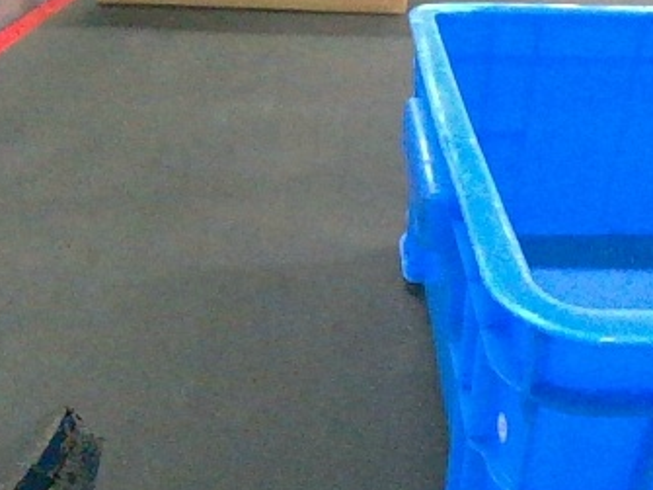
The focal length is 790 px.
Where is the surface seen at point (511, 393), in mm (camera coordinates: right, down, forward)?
(55, 44, 234)

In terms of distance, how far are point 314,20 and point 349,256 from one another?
0.631 metres

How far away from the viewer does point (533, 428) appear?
23.0cm

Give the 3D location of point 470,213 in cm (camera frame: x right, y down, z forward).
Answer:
(4.7, -1.0, 25.6)

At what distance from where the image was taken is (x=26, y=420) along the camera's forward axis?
0.412m

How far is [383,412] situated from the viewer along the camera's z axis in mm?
414

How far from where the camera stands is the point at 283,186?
2.146 feet

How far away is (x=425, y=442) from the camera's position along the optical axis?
1.297 ft

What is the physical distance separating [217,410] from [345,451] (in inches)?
2.92

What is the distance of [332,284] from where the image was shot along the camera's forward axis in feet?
1.713

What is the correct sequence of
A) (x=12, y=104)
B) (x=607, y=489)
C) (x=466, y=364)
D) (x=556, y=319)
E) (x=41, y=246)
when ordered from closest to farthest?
1. (x=556, y=319)
2. (x=607, y=489)
3. (x=466, y=364)
4. (x=41, y=246)
5. (x=12, y=104)

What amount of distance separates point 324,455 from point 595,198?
0.885 ft

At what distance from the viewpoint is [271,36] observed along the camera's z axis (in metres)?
1.028

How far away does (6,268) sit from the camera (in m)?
0.543

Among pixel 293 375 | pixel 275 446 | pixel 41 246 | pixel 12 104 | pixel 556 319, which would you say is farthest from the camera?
pixel 12 104

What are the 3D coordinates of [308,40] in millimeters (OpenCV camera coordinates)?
(-22, -260, 1012)

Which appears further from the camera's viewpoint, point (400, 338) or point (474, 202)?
point (400, 338)

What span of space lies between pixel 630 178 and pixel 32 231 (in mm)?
426

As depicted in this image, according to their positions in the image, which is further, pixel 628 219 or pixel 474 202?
pixel 628 219

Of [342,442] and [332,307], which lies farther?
[332,307]

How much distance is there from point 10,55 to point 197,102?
0.943 ft

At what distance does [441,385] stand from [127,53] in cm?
69.4

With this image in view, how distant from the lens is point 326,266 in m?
0.540
